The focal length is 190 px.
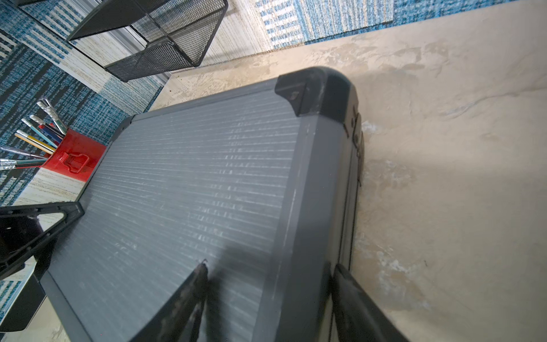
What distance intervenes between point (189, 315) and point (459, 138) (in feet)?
0.722

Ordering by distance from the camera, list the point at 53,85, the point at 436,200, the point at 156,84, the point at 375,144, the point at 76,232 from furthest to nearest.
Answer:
the point at 156,84 > the point at 53,85 > the point at 76,232 > the point at 375,144 > the point at 436,200

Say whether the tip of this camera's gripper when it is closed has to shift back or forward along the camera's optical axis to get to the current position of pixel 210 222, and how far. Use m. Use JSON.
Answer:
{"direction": "forward", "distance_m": 0.022}

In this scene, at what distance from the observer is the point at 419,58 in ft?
0.675

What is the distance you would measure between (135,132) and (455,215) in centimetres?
34.5

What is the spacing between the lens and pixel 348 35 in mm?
291

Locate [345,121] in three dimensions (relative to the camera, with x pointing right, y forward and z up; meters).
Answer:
(0.042, 0.107, 0.025)

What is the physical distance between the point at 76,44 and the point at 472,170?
0.789 meters

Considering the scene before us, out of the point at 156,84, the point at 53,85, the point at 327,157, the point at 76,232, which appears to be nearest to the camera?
the point at 327,157

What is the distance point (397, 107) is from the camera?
19.5 cm

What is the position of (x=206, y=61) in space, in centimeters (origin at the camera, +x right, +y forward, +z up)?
(-16.5, 49.3, 26.0)

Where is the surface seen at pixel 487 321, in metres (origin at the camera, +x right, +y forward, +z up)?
(0.128, 0.113, -0.084)

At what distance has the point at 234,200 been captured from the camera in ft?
0.374

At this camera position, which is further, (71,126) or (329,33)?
(71,126)

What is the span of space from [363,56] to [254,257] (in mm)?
264

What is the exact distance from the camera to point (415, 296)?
0.131m

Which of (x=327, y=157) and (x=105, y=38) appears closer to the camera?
(x=327, y=157)

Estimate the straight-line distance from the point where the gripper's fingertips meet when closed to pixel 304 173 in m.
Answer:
0.052

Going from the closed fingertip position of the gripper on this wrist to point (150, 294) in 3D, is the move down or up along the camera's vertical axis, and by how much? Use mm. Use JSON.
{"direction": "down", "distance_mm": 22}

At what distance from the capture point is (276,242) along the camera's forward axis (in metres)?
0.090

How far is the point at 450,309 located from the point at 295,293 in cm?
11.8

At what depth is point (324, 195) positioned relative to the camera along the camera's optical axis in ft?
0.304

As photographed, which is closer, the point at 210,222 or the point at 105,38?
the point at 210,222

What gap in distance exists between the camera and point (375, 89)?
0.707ft

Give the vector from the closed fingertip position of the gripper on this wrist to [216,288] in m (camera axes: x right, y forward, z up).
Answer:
(-0.028, 0.001, -0.005)

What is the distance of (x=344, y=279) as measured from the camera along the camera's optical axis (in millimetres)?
85
